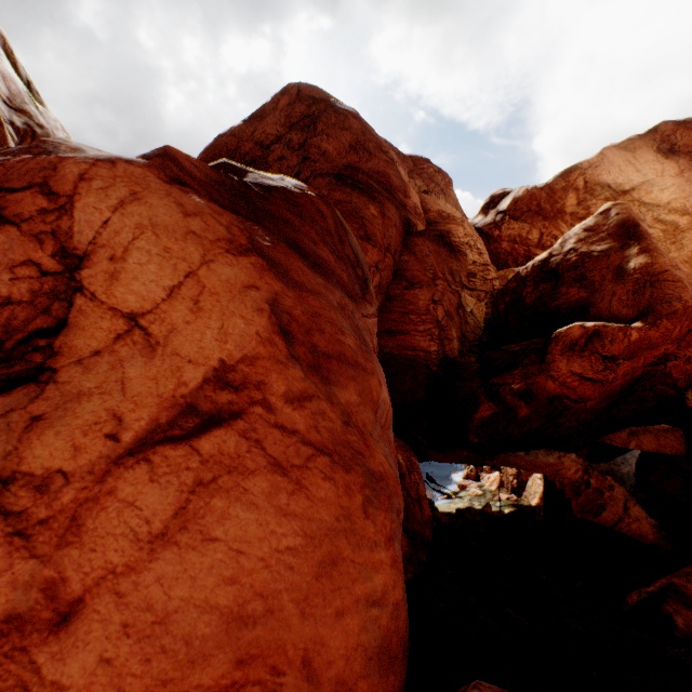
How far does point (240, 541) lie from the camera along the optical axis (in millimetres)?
5871

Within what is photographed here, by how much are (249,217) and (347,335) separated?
4.83 meters

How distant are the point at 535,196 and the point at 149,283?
3415 cm

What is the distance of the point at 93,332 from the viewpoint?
6.61 m

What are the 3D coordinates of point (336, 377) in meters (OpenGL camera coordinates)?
(-0.24, -0.83, -8.95)

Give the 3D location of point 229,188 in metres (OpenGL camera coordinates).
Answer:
(-3.53, 4.77, -10.50)

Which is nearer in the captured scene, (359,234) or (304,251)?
(304,251)

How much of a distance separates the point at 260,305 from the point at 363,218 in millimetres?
14075

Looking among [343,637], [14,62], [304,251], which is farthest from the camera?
[14,62]

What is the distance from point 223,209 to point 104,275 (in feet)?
13.9

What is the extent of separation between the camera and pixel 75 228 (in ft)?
23.3

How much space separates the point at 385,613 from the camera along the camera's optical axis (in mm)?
7305

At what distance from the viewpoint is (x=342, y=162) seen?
2248 cm

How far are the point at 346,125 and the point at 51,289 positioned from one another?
23.9m

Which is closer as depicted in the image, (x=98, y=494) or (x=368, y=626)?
(x=98, y=494)

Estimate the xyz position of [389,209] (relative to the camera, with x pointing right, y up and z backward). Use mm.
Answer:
(2711, 8468, -21422)

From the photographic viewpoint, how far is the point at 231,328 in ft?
24.2

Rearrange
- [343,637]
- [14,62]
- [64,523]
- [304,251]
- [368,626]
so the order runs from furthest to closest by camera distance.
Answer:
[14,62], [304,251], [368,626], [343,637], [64,523]

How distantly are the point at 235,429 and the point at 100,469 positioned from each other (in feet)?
7.06

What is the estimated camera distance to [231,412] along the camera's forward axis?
268 inches

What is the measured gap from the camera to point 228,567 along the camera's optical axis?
5.63 metres

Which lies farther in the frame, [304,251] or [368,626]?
[304,251]

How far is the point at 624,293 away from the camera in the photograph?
52.2ft
